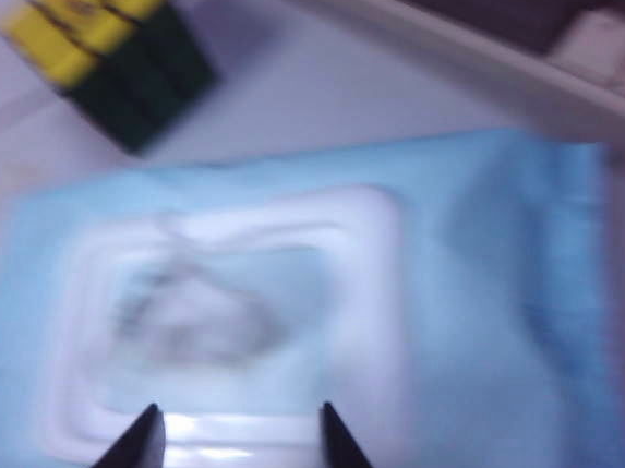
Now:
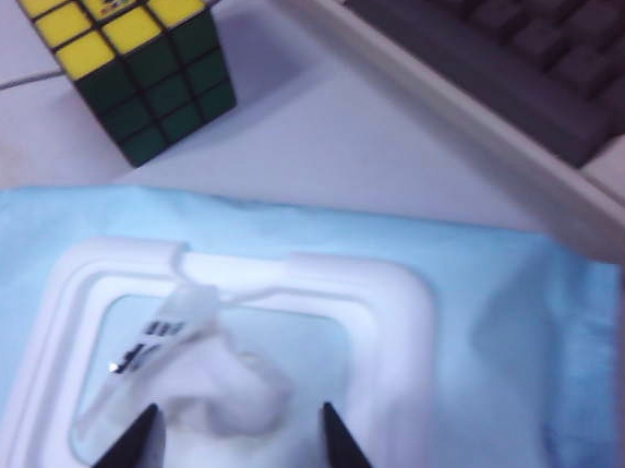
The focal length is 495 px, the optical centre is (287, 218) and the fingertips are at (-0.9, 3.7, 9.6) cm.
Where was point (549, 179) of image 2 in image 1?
[516, 73]
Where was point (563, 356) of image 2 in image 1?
[543, 239]
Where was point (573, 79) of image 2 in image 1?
out of view
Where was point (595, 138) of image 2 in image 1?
[557, 20]
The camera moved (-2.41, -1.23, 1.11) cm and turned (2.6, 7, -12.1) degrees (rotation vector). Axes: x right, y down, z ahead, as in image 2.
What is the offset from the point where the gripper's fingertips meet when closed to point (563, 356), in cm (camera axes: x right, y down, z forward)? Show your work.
In image 1: (543, 239)
Lens distortion: small
Corrected for the turn = (543, 239) rotated by (-2.6, -7, 12.1) degrees = (460, 304)
Shift in x = 460 − 563 = -103 px
Pixels from centre = 460 − 287 = 173 px
Depth = (focal length × move right − pixels from centre × move ahead) ÷ shift = (495 × (-2.41) − 173 × 1.11) ÷ (-103) = (-1192.95 − 192.03) ÷ (-103) = -1384.98 ÷ (-103) = 13.4 cm
Right of the camera = (x − centre x) × depth ÷ focal length = (563 − 287) × 13.4 ÷ 495 = 7.5 cm
Down from the camera = (y − centre y) × depth ÷ focal length = (356 − 218) × 13.4 ÷ 495 = 3.7 cm
From the fingertips = (right, down, depth) − fingertips = (7.5, 3.7, 13.4) − (-0.9, 3.7, 9.6) = (8.4, 0.0, 3.8) cm
Between the fingers? no
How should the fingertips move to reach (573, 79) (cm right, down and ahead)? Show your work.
In image 1: out of view, so can't triangulate
Depth ≈ 18.0 cm
Right of the camera = (x − centre x) × depth ÷ focal length = (573 − 287) × 18.0 ÷ 495 = 10.4 cm
Down from the camera = (y − centre y) × depth ÷ focal length = (79 − 218) × 18.0 ÷ 495 = -5.1 cm
From the fingertips = (right, down, depth) − fingertips = (10.4, -5.1, 18.0) − (-0.9, 3.7, 9.6) = (11.3, -8.8, 8.4) cm
Between the fingers? no
